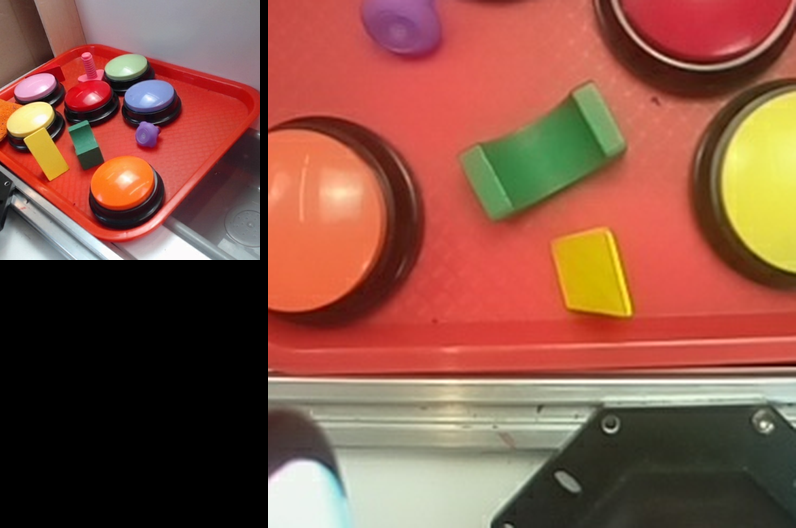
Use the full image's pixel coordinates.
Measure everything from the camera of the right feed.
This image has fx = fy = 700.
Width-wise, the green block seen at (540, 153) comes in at 1 inch.
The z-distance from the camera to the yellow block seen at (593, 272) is 10 inches.
